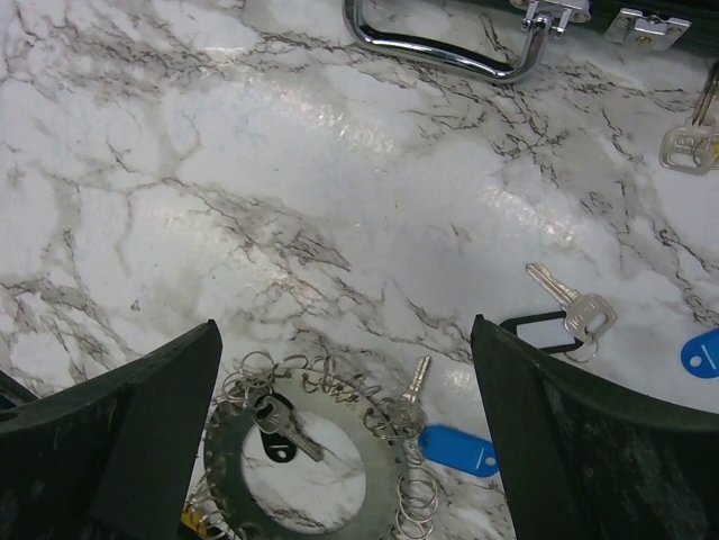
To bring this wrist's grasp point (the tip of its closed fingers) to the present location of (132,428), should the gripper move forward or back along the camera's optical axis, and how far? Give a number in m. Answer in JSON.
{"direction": "back", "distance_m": 0.057}

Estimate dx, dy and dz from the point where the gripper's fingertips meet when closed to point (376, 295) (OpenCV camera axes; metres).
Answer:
(0.015, -0.006, 0.112)

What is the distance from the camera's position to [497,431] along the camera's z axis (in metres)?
0.123

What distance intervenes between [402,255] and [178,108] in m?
0.170

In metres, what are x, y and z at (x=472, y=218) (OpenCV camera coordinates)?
(0.061, -0.030, 0.244)

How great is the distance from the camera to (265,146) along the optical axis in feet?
0.874

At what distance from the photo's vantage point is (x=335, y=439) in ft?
0.908

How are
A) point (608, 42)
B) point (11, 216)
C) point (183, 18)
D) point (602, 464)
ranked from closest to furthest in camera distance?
point (602, 464), point (608, 42), point (183, 18), point (11, 216)

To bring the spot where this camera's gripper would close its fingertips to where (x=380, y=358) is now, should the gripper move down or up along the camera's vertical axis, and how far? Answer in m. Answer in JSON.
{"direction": "down", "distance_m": 0.032}

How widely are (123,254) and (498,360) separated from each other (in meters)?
0.269

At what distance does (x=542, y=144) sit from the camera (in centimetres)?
23.2

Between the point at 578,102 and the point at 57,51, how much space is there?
0.327 meters

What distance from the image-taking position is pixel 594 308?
9.23 inches

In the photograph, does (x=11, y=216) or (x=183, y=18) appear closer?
(x=183, y=18)

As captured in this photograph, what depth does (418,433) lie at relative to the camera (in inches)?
10.30

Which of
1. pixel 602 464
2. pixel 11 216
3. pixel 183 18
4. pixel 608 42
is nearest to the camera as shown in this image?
pixel 602 464

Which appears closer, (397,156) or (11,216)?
(397,156)

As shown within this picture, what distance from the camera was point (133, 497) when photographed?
0.302 ft

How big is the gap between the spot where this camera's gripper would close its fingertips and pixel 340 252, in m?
0.118

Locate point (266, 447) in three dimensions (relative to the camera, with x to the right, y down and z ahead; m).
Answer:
(-0.062, 0.113, 0.285)

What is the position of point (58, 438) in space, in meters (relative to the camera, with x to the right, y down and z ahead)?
(-0.049, 0.027, 0.070)

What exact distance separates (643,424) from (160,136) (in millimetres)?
298

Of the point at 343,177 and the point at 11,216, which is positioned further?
the point at 11,216

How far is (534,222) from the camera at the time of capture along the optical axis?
237mm

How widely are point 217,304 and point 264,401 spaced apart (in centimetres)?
6.9

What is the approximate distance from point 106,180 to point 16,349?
0.152m

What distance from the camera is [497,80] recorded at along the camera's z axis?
0.227m
